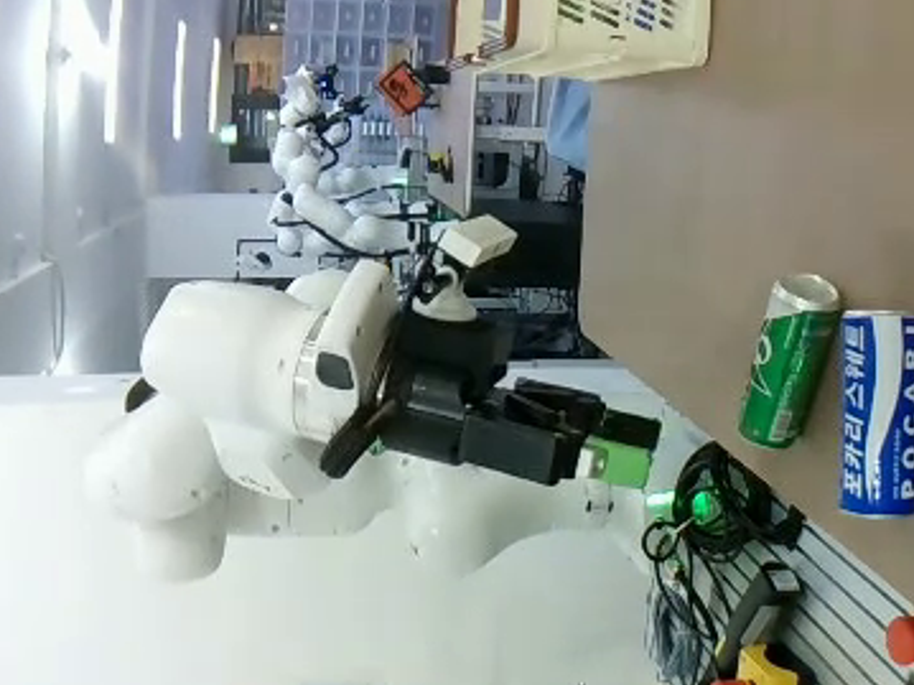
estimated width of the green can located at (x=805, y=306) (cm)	5.1
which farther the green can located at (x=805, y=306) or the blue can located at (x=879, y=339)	green can
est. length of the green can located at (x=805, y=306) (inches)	5.5
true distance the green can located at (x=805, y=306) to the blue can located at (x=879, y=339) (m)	0.102
